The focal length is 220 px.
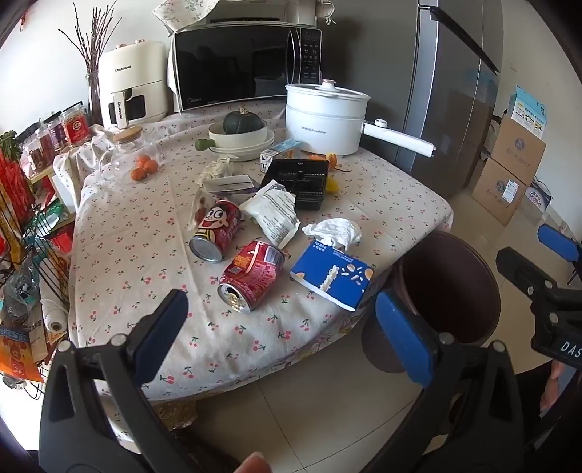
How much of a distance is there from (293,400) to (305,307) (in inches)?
12.83

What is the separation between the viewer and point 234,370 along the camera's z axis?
223 mm

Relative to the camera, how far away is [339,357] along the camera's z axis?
474mm

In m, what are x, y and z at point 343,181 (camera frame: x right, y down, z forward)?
(0.135, -0.105, 0.469)

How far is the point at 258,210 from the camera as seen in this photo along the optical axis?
1.095 ft

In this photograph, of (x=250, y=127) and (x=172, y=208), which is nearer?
(x=172, y=208)

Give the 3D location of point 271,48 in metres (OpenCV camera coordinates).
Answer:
(-0.029, -0.523, 0.496)

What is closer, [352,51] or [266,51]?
[266,51]

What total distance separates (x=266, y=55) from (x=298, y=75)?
0.405ft

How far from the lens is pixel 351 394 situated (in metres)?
0.403

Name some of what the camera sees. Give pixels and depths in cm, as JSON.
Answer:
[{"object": "blue carton", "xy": [333, 275], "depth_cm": 25.9}, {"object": "crumpled tissue", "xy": [333, 229], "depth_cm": 29.7}, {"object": "bench", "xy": [120, 255], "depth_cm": 30.3}, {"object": "black tray", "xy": [298, 180], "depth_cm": 38.8}]

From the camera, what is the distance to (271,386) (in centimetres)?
42.5

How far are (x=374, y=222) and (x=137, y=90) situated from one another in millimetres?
718

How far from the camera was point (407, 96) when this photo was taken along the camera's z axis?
0.510m

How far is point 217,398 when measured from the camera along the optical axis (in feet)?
1.294

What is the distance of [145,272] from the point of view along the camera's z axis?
0.284 m

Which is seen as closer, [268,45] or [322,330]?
[322,330]

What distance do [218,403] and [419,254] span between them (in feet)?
1.868
